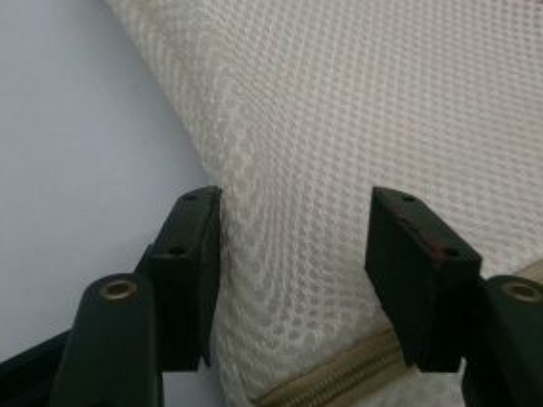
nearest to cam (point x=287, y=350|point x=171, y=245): Point x=171, y=245
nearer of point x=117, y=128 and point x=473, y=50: Point x=117, y=128
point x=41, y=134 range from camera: 142 millimetres
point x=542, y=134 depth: 166 millimetres
